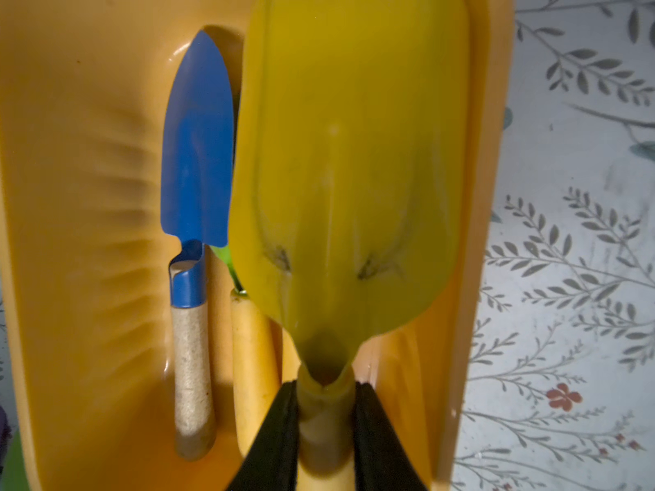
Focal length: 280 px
How far back from the lens is the spot at pixel (592, 253)? Report lengths in inches.
5.0 in.
How much distance separates the camera from the storage box at (55, 170)? Report lengths in inches.
4.7 in.
camera to the spot at pixel (179, 232) distance pls
Report lengths in inches.
5.5 in.
Between the storage box at (55, 170) and the spot at pixel (179, 232), how far is it? Report lengths in inches.
2.1 in.
Who's farther from the camera here, the spot at pixel (262, 296) or the spot at pixel (82, 147)?
The spot at pixel (82, 147).
How far off is the spot at pixel (207, 152) from whoever took this picture? Report lengths in inches.
5.1 in.
how far is it the spot at pixel (592, 253) to the spot at pixel (82, 147)
Report lengths in inches.
9.5 in.
